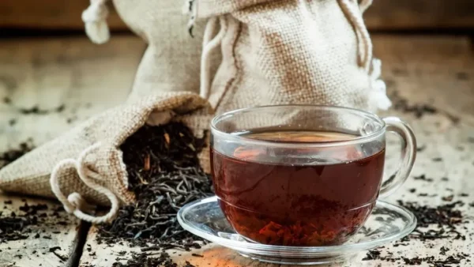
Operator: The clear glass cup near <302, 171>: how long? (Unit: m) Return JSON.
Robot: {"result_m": 0.108}
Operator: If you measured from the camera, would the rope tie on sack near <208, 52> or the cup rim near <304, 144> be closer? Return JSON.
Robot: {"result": "cup rim"}
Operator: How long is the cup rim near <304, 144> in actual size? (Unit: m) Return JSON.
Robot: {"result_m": 0.093}
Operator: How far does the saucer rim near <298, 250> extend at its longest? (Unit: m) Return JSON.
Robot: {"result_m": 0.122}
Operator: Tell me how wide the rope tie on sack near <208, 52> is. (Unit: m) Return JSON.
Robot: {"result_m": 0.006}
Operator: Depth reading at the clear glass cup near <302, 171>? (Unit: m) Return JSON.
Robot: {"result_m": 0.620}
